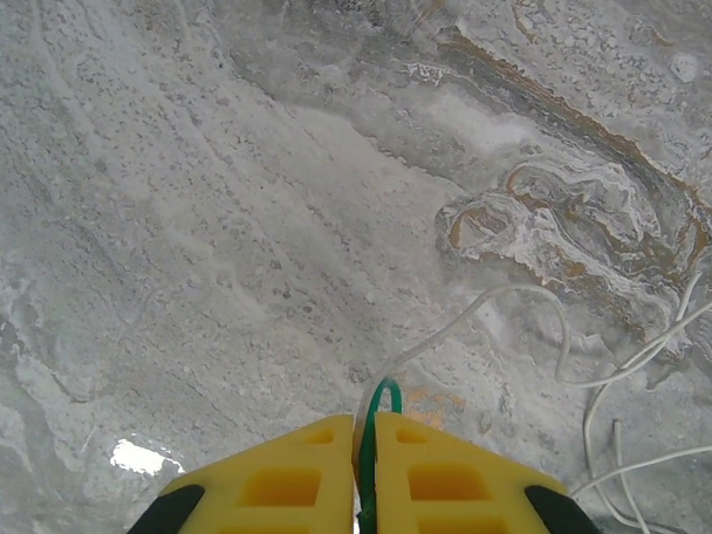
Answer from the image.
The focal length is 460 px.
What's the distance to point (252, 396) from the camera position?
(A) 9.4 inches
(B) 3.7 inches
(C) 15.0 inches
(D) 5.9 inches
(D) 5.9 inches

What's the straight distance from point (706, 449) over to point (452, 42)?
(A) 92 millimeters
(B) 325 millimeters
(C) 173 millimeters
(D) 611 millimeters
(C) 173 millimeters

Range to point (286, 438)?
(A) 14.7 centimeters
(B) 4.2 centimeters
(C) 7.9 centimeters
(C) 7.9 centimeters

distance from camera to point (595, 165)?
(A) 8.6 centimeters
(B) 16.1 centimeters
(B) 16.1 centimeters

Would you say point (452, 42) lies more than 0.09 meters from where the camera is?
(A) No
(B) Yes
(B) Yes

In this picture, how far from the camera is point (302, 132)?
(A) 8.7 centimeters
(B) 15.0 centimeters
(B) 15.0 centimeters

